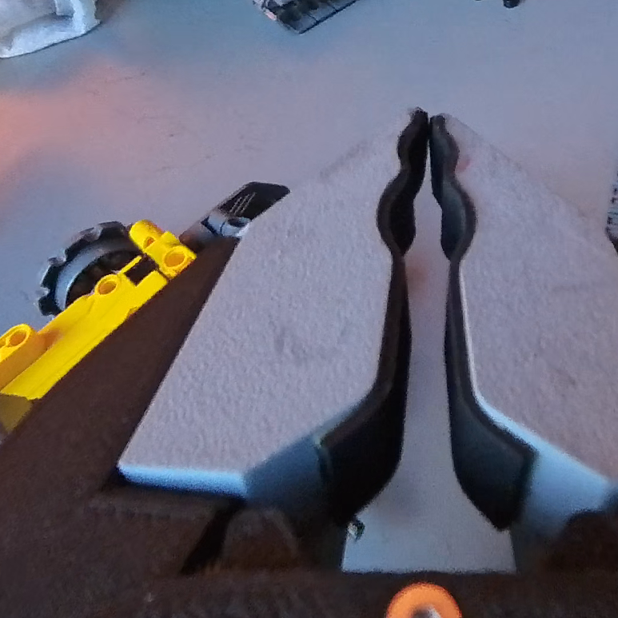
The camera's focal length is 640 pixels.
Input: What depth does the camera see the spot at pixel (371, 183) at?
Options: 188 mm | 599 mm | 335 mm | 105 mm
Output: 105 mm
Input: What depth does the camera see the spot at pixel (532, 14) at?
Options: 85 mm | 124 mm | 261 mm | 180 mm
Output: 261 mm
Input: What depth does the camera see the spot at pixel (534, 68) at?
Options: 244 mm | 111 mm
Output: 244 mm
